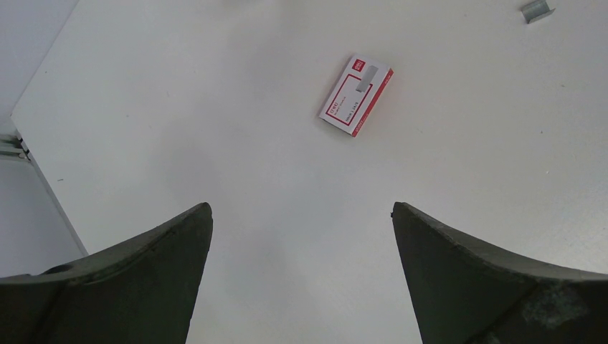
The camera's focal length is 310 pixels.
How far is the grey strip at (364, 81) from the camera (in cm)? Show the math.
True span ≈ 2.7 cm
Opposite edges: (359, 92), (374, 66)
Span in the image = √((374 - 359)² + (92 - 66)²) = 30 px
Distance = focal length × true span / span in the image = 310 × 2.7 / 30 = 27.9 cm
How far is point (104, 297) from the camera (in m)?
0.069
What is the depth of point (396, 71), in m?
0.280
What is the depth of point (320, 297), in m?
0.290
